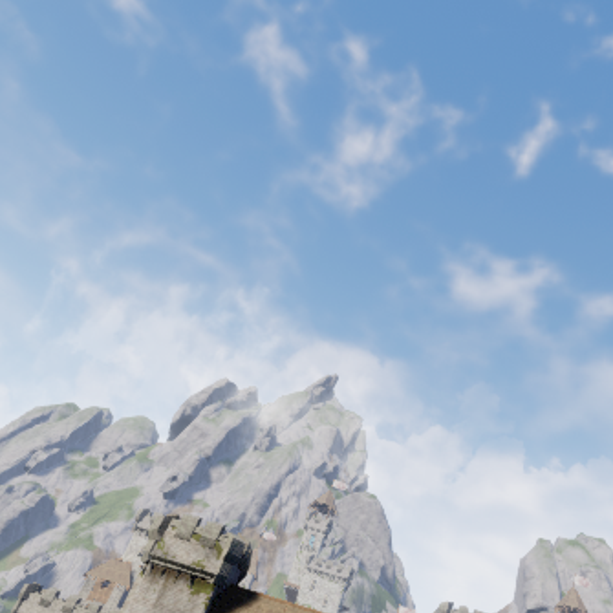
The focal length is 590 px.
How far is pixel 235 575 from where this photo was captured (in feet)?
179

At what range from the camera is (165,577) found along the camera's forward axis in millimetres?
51517

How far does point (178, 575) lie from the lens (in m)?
51.4

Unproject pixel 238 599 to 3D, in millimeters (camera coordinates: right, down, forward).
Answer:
(-5055, 24979, 52363)

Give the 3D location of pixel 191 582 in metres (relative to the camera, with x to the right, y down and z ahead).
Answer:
(-8.67, 22.59, 50.92)

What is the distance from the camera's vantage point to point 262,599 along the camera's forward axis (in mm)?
52560

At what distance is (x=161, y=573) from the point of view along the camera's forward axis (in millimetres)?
51436

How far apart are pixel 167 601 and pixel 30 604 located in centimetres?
4360

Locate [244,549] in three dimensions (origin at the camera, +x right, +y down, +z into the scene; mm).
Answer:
(-4726, 21320, 53604)

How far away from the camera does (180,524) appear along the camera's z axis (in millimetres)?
52909

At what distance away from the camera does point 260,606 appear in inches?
2043

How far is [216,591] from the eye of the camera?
5162 centimetres

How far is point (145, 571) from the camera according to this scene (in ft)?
170
